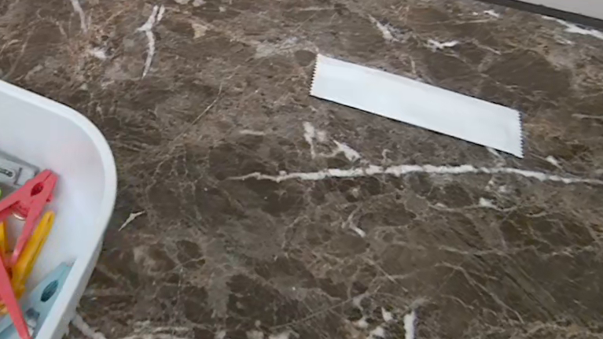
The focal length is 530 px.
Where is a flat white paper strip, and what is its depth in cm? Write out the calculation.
Location: (416, 104)
Endpoints: (313, 73), (522, 134)
Apparent span = sqrt((522 - 313)^2 + (134 - 73)^2) = 218 px
Physical span ≈ 16.0 cm
Distance = focal length * physical span / apparent span = 530 * 16.0 / 218 = 38.9 cm
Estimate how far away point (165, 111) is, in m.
0.368
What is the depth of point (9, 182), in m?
0.312
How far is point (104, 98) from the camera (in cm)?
36.9
